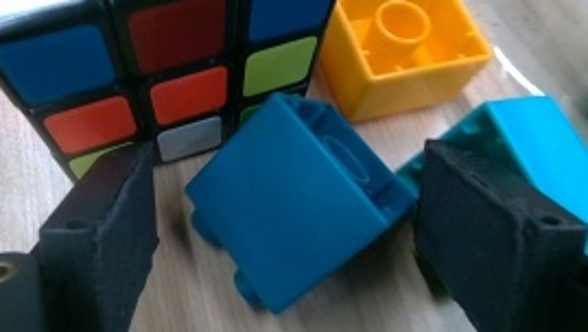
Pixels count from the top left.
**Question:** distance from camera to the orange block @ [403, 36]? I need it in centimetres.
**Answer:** 11.8 cm.

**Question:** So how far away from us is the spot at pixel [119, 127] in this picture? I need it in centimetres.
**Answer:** 8.2 cm.

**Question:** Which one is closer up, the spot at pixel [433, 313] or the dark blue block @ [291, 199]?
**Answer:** The dark blue block @ [291, 199].

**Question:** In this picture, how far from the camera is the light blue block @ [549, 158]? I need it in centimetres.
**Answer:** 8.6 cm.

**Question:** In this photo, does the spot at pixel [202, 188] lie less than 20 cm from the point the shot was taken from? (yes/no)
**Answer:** Yes.

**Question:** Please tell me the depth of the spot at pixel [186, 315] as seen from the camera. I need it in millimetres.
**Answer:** 101 mm.

